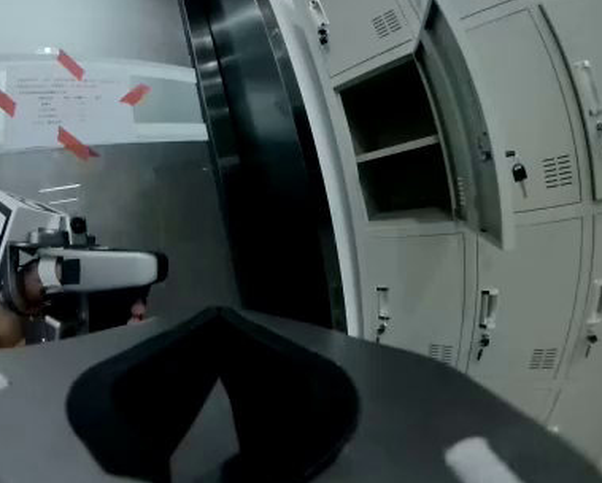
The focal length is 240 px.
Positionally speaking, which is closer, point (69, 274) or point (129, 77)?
point (69, 274)

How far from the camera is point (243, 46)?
0.542 meters

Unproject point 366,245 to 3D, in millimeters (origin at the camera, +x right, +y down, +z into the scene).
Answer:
(193, 14, 741)

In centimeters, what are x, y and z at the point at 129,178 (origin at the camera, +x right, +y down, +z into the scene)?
(-37.8, -13.1, 42.9)

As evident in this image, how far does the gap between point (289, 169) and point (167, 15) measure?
63.9cm

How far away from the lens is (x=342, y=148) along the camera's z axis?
0.689 metres

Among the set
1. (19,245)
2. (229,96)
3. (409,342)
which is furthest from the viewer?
(409,342)

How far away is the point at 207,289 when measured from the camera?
1.997 ft

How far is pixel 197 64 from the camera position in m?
0.549

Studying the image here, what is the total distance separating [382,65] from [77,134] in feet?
2.541

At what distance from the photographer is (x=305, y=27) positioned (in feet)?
1.963

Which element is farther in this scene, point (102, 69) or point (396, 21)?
point (396, 21)

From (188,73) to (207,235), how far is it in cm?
48.7

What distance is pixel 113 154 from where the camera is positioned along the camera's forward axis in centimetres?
39.3

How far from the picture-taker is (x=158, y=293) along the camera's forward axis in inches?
19.68

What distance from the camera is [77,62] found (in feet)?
0.939

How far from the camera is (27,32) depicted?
17.1cm

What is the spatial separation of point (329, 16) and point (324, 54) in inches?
4.88

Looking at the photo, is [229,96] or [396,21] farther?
[229,96]

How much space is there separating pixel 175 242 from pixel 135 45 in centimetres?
55.5

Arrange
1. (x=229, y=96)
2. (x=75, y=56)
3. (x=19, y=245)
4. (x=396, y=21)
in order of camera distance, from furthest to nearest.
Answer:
1. (x=229, y=96)
2. (x=396, y=21)
3. (x=75, y=56)
4. (x=19, y=245)

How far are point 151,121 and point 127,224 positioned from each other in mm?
268

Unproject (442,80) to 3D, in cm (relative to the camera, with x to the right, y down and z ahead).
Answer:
(31.4, -30.7, 42.0)
